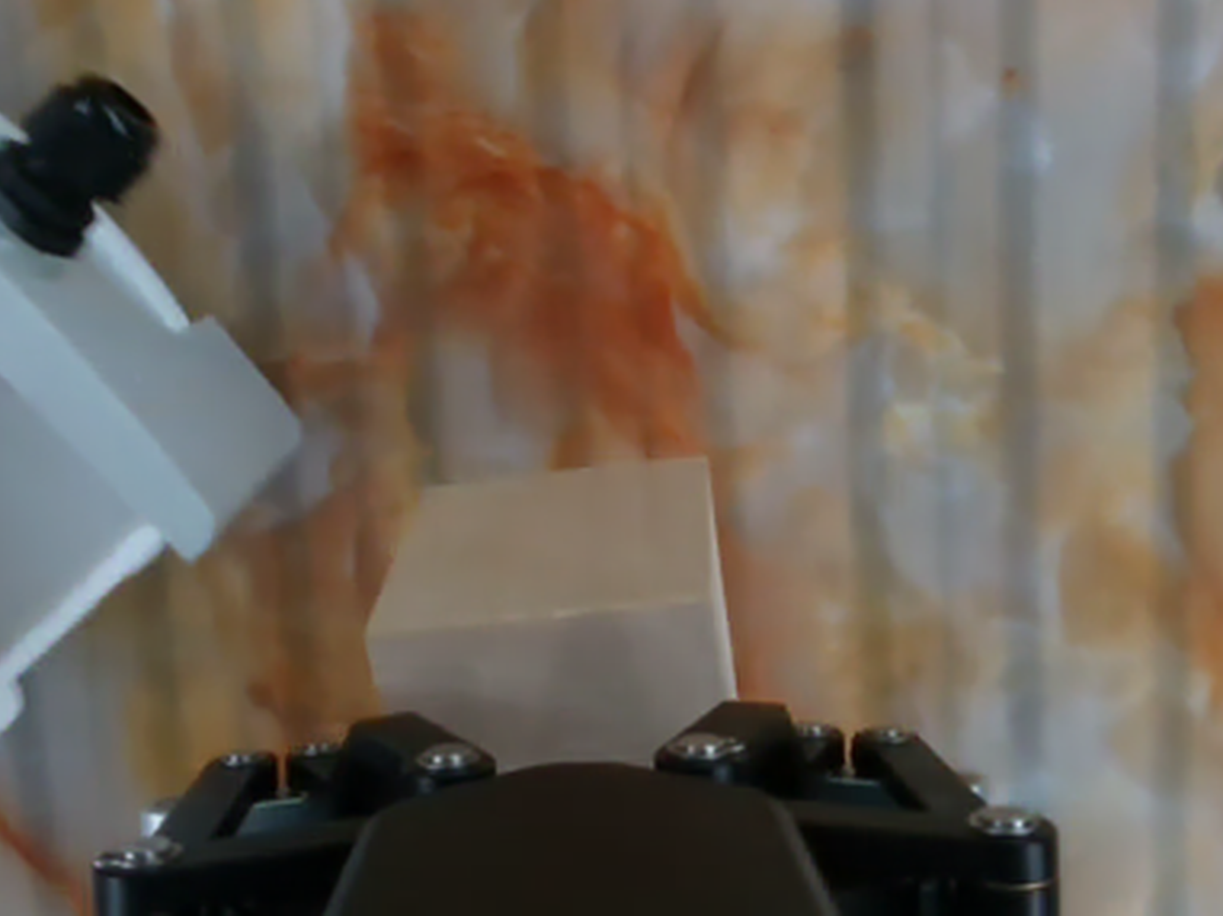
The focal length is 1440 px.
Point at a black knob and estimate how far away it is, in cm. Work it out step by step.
Position in the image: (43, 180)
Edges: (8, 227), (129, 95)
Apparent size = √((129 - 8)² + (227 - 95)²) = 179 px
Real size ≈ 3.8 cm
Distance = focal length × real size / apparent size = 1440 × 3.8 / 179 = 30.6 cm
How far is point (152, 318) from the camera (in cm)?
34.8
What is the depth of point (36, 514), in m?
0.401
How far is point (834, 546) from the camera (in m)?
0.397
